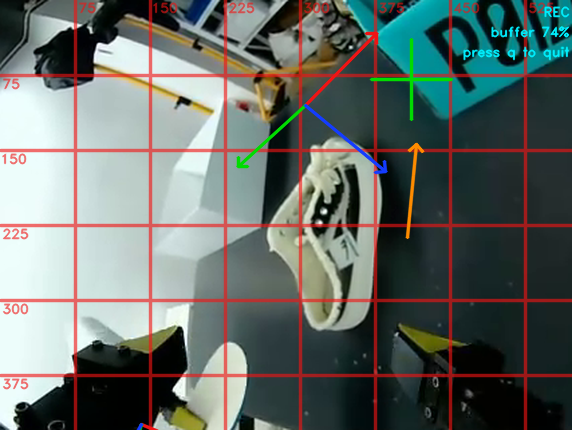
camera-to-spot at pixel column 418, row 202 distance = 0.311 m.
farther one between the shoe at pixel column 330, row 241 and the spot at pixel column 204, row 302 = The spot at pixel column 204, row 302.
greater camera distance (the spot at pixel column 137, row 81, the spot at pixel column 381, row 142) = The spot at pixel column 137, row 81.
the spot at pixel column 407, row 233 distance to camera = 0.312 m.
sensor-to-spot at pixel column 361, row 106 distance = 0.447 m.
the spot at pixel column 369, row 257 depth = 0.334 m.
